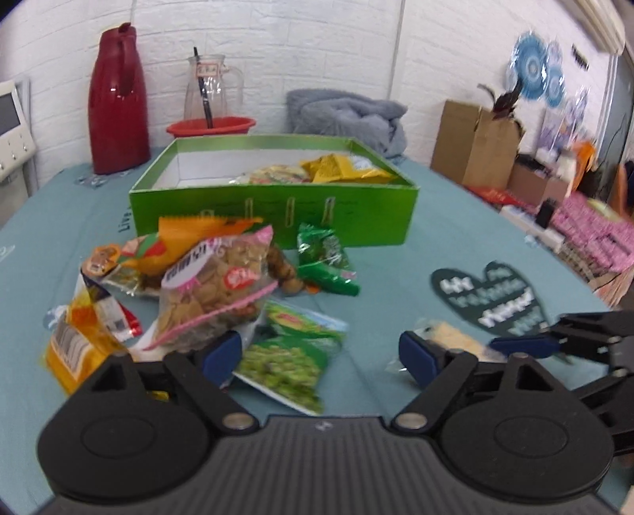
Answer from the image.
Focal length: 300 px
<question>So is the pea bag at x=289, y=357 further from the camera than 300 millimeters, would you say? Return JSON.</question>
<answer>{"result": false}</answer>
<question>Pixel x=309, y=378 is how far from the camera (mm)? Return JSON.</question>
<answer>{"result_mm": 155}</answer>
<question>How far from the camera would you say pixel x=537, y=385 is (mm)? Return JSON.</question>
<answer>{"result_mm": 67}</answer>
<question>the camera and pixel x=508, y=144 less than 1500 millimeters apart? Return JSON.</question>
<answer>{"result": true}</answer>
